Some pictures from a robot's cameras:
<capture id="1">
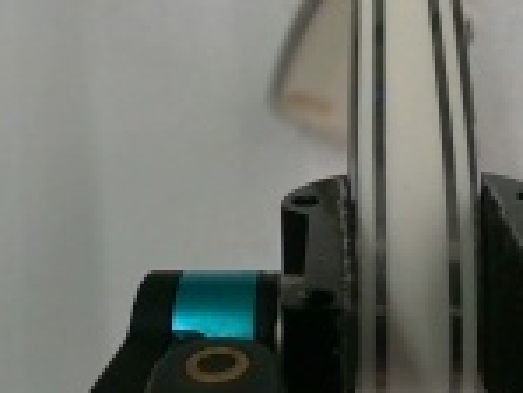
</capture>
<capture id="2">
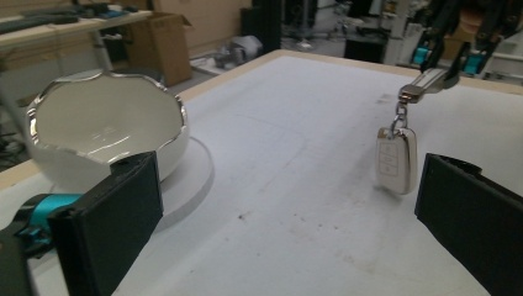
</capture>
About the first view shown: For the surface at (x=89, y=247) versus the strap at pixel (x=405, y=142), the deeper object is the surface at (x=89, y=247).
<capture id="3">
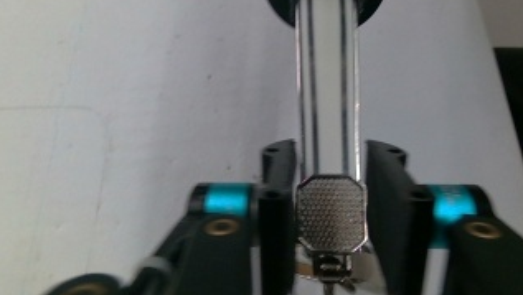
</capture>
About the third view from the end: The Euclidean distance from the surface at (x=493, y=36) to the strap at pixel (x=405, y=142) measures fifteen centimetres.
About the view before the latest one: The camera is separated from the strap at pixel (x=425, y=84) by twenty-four centimetres.
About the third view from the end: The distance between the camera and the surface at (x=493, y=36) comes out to twenty-three centimetres.
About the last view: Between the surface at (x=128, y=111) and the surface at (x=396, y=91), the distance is eighteen centimetres.
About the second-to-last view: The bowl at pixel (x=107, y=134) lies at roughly twenty-nine centimetres from the camera.
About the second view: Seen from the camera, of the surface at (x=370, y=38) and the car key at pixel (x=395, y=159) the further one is the surface at (x=370, y=38).
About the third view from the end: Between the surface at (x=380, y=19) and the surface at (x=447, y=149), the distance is two centimetres.
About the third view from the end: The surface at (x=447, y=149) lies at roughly nine centimetres from the camera.
